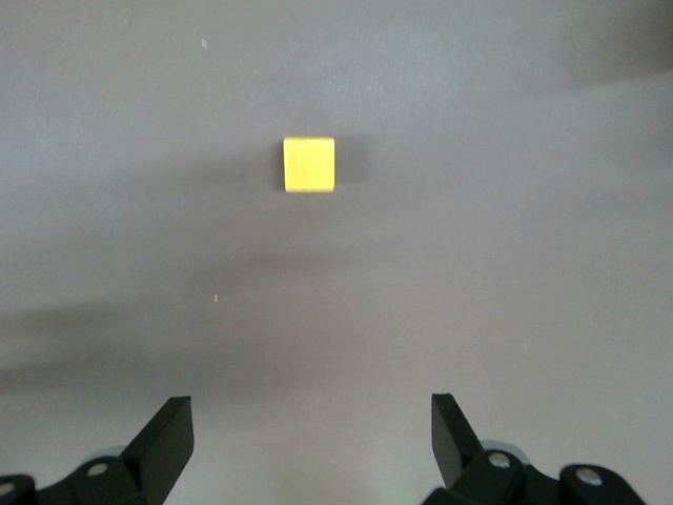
From the wrist cam's point of view, where is the yellow block relative to the gripper's aim, horizontally and vertically, in inches?
Answer:
The move is 0.6 inches left and 5.0 inches up.
What is the projected distance from the fingertips to the yellow block along the approach direction, in inches?
Answer:
About 9.8 inches.
